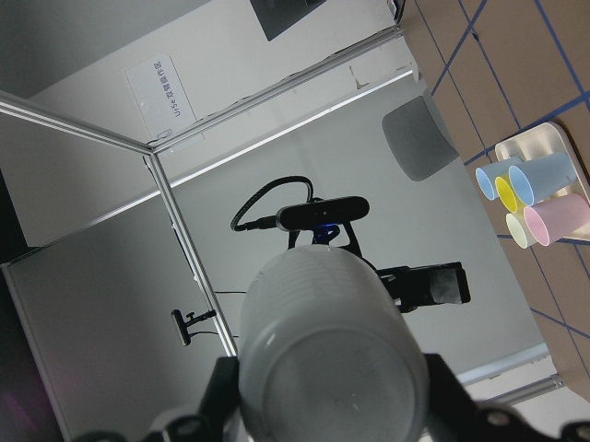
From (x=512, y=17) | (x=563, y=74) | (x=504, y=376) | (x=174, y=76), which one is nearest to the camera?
(x=563, y=74)

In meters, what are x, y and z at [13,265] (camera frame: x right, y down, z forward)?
(-1.954, 0.308, 2.942)

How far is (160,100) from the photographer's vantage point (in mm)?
2825

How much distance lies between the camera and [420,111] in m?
2.130

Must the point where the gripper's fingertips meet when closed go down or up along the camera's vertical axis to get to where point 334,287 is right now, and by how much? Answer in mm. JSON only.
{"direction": "up", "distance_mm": 35}

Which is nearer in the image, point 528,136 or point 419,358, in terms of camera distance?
point 419,358

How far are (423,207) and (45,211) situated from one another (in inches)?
97.82

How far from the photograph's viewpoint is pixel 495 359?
245.5cm

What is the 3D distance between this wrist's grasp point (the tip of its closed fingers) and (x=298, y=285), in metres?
0.038

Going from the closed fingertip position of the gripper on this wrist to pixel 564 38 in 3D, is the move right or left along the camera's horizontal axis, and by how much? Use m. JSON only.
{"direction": "right", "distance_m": 0.363}

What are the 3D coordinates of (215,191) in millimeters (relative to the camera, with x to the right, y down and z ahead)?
(-526, -188, 2761)

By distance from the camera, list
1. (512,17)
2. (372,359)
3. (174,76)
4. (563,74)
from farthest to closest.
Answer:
1. (174,76)
2. (512,17)
3. (563,74)
4. (372,359)

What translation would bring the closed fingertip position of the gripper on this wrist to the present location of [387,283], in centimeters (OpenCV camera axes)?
(5.1, -1.5, 13.6)

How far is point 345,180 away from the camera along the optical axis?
103.28 inches

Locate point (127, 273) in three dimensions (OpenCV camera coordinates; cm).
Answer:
(-111.0, 34.7, 281.2)

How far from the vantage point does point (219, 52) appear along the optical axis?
9.062ft

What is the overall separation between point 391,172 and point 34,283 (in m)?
2.487

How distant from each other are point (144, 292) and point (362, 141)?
1.697m

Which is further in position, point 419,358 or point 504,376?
point 504,376

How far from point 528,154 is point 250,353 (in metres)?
0.875

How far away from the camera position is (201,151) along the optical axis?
2779 mm

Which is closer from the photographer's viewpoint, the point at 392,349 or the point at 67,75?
the point at 392,349

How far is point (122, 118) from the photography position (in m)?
2.867

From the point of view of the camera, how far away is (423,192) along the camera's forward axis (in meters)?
2.544

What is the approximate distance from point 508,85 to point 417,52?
53.3cm

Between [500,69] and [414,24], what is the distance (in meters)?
0.456

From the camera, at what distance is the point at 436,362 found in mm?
143
